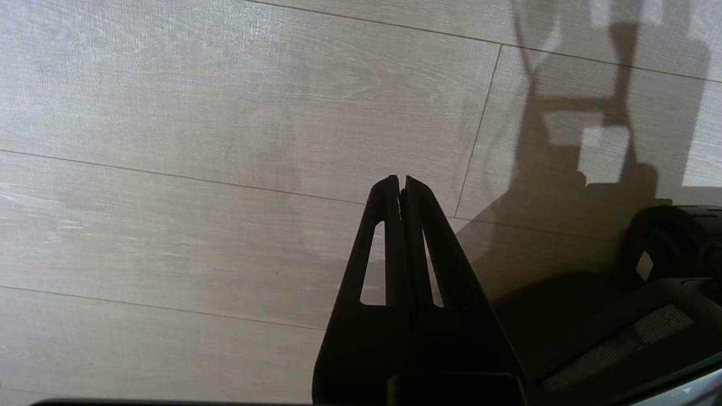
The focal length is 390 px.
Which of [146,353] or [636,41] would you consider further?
[146,353]

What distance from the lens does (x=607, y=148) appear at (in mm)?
428

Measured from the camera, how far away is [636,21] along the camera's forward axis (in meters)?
0.377

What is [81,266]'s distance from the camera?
1.691 ft

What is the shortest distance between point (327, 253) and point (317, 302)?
7.9cm

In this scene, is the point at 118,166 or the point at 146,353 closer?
the point at 118,166

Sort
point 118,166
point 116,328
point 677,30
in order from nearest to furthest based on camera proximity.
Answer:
point 677,30 < point 118,166 < point 116,328

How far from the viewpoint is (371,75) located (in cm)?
40.7

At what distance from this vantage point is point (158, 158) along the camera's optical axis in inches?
17.75

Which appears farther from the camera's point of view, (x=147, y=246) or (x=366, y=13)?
(x=147, y=246)

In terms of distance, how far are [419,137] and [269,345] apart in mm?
362

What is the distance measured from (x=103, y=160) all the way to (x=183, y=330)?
255 mm

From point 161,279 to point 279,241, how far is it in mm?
175

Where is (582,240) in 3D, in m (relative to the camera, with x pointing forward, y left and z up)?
(0.475, -0.274, -0.046)

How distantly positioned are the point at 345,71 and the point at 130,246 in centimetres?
35.3

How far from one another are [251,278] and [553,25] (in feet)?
1.480

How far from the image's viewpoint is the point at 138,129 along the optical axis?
0.437 meters

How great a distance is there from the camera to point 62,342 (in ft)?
1.874

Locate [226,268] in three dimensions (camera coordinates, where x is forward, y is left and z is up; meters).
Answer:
(0.509, 0.175, -0.085)

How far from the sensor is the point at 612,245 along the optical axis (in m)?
0.477

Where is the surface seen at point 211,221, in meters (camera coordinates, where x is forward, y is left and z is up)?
(0.482, 0.184, -0.023)

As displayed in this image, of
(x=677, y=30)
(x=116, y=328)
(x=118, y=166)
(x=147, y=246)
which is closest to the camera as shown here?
(x=677, y=30)

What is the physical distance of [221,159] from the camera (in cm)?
44.9
